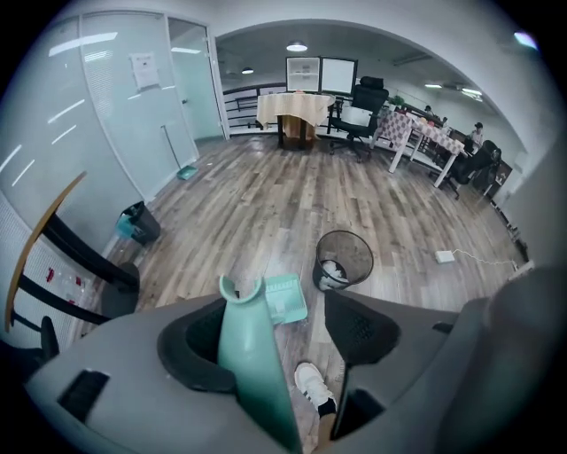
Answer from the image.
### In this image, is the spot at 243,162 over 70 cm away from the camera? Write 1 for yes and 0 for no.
1

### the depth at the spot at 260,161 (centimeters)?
Close to 155.6 cm.

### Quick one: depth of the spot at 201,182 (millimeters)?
I'd say 1329 mm.

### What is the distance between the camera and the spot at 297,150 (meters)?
Somewhere near 1.771 m.

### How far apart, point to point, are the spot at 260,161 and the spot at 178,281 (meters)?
About 1.504 m apart.

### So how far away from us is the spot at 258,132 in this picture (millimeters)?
Looks like 2338 mm.

